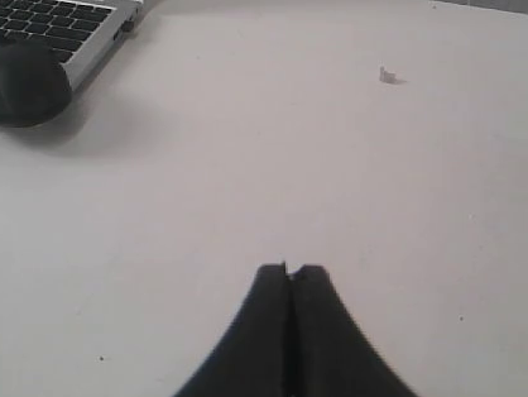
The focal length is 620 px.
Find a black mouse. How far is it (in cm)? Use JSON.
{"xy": [17, 84], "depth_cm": 40.8}
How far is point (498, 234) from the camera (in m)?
0.39
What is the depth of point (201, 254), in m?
0.35
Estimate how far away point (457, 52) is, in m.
0.58
